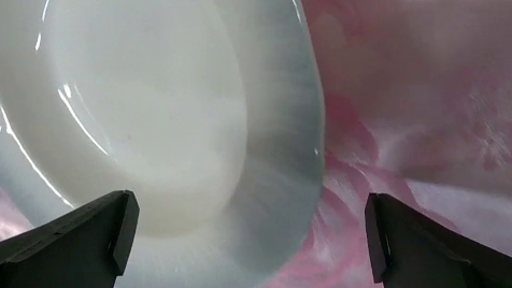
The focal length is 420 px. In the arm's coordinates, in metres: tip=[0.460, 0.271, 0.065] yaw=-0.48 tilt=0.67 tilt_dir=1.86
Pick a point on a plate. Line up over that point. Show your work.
Plate: pixel (118, 36)
Spot straight below the gripper: (258, 194)
Offset right in the image ≈ -0.088 m
Offset up in the image ≈ 0.046 m
Image right, in the arm's axes = (cos(yaw), sin(yaw)) = (cos(-0.48), sin(-0.48)) = (0.887, -0.462)
Image up, in the arm's axes = (-sin(yaw), cos(yaw)) = (0.462, 0.887)
Move = offset right · image right + offset up · image up = -0.088 · (0.887, -0.462) + 0.046 · (0.462, 0.887) = (-0.057, 0.081) m
Target = tip + move = (0.460, 0.271) + (-0.057, 0.081) = (0.403, 0.352) m
Distance to move = √((-0.057)² + 0.081²) = 0.099 m
Lined up already (within 0.02 m)? 0.099 ≥ 0.02, so no
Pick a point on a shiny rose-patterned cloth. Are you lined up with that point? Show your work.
Shiny rose-patterned cloth: pixel (453, 3)
Spot straight below the gripper: (258, 194)
Offset right in the image ≈ 0.052 m
Offset up in the image ≈ 0.067 m
Image right, in the arm's axes = (cos(yaw), sin(yaw)) = (cos(-0.48), sin(-0.48)) = (0.887, -0.462)
Image up, in the arm's axes = (-sin(yaw), cos(yaw)) = (0.462, 0.887)
Move = offset right · image right + offset up · image up = 0.052 · (0.887, -0.462) + 0.067 · (0.462, 0.887) = (0.077, 0.035) m
Target = tip + move = (0.460, 0.271) + (0.077, 0.035) = (0.537, 0.306) m
Distance to move = √(0.077² + 0.035²) = 0.085 m
Lined up (within 0.02 m)? 0.085 ≥ 0.02, so no
